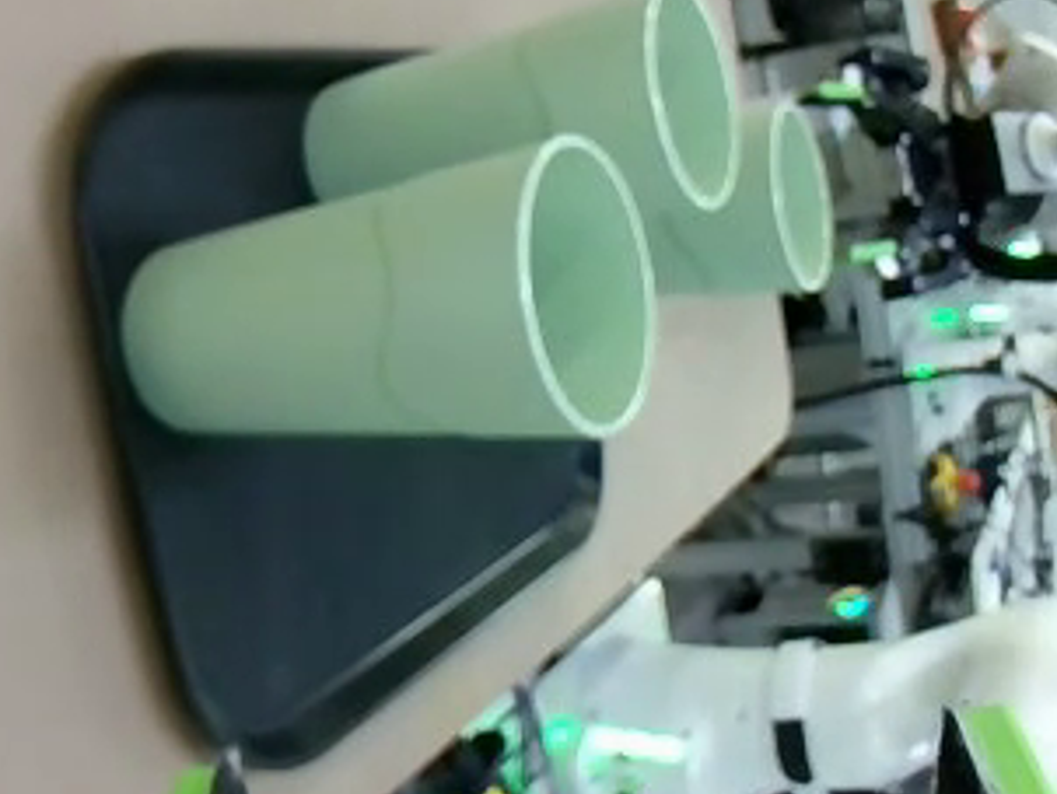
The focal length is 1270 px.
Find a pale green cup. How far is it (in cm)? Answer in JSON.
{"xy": [467, 299], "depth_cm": 33.3}
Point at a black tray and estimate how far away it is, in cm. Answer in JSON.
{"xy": [320, 568], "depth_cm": 49.1}
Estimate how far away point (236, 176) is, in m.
0.473
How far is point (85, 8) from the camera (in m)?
0.414
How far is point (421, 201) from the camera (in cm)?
35.7
